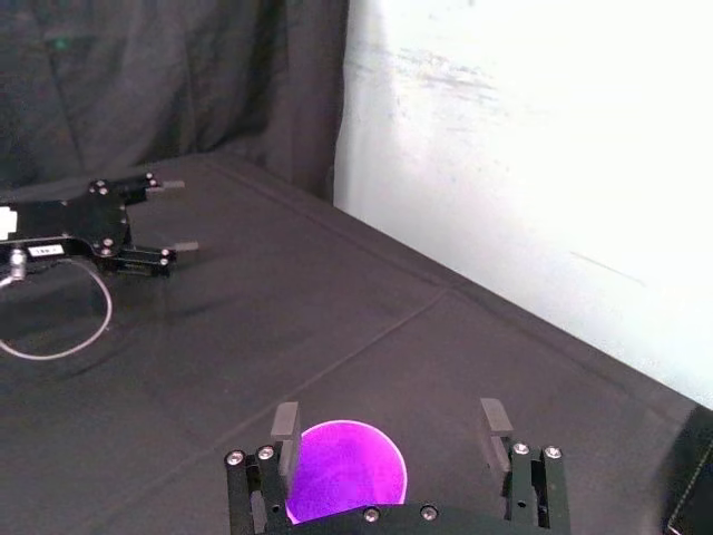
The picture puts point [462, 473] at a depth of 322 mm.
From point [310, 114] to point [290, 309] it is 509 mm.
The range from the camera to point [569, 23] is 589 mm.
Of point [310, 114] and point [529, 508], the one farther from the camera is point [310, 114].
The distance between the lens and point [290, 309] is 469 mm.
